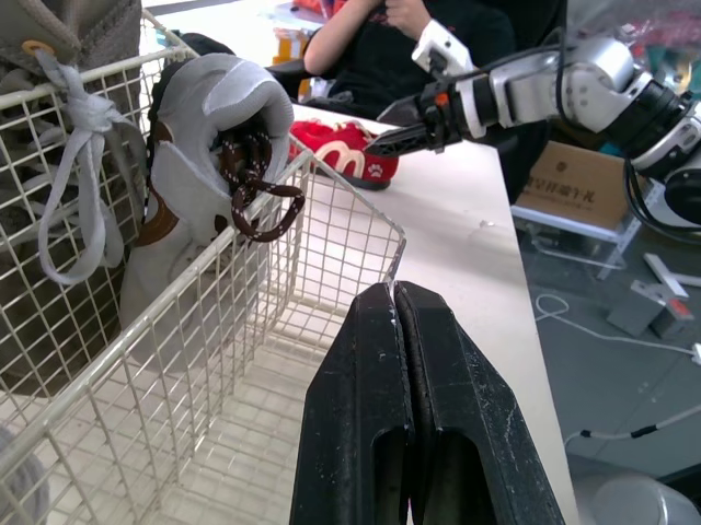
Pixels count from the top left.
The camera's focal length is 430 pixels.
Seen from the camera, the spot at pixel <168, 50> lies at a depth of 0.21 m.
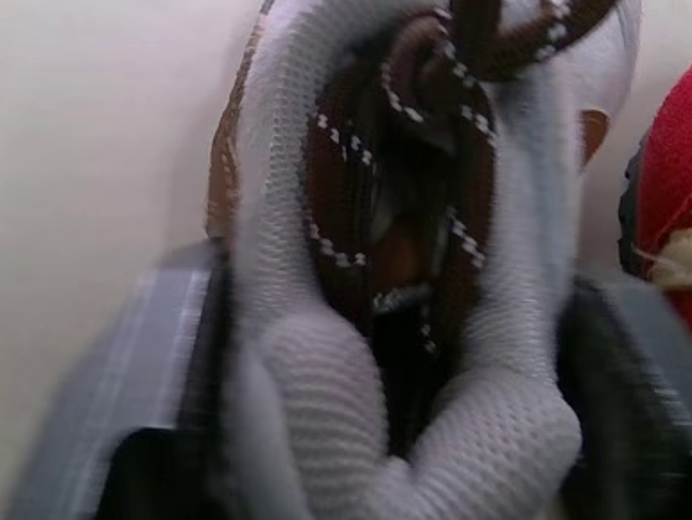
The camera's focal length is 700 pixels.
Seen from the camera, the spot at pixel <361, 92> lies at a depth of 0.07 m.
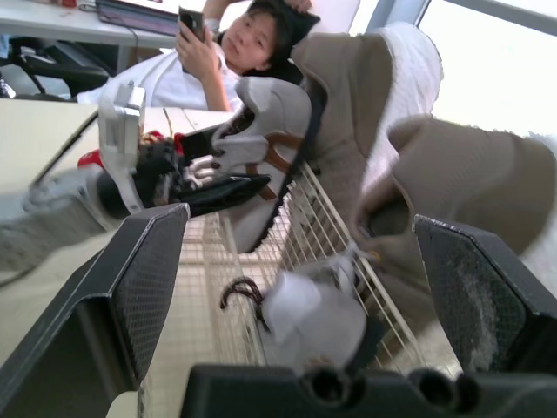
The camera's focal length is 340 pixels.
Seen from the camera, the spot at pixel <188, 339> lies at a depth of 0.35 m.
